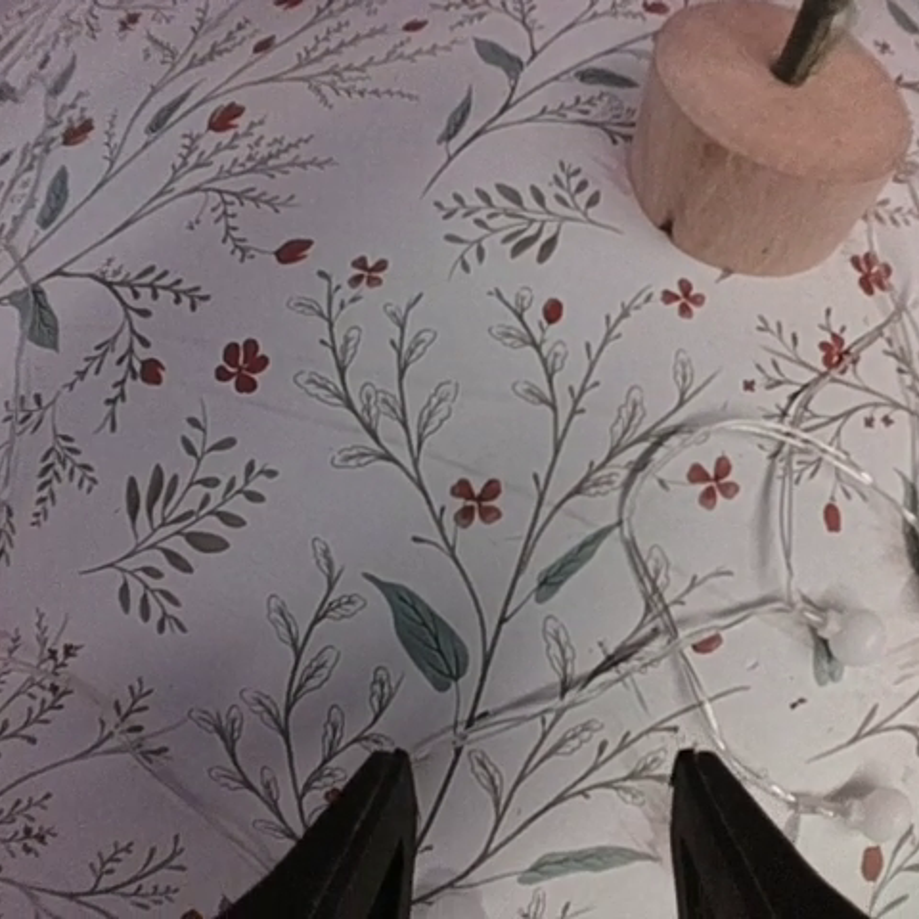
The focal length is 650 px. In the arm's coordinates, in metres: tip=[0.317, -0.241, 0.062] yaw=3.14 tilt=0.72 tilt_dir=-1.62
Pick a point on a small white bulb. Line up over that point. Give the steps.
Small white bulb: at (881, 814)
Going straight down, the gripper lands at: (534, 727)
Gap right in the picture ≈ 0.096 m
Gap up in the picture ≈ -0.033 m
Picture right, in the arm's axes = (cos(yaw), sin(yaw)) = (cos(3.14), sin(3.14)) = (-1.000, 0.002)
Picture up, in the arm's axes = (-sin(yaw), cos(yaw)) = (-0.002, -1.000)
Move = gap right * picture right + gap up * picture up = 0.096 * (-1.000, 0.002) + (-0.033) * (-0.002, -1.000) = (-0.096, 0.033) m
Target = tip + move = (0.317, -0.241) + (-0.096, 0.033) = (0.221, -0.208) m
Distance to move = sqrt((-0.096)^2 + 0.033^2) = 0.102 m
Lined up to begin with (within 0.02 m)? 0.102 >= 0.02, so no
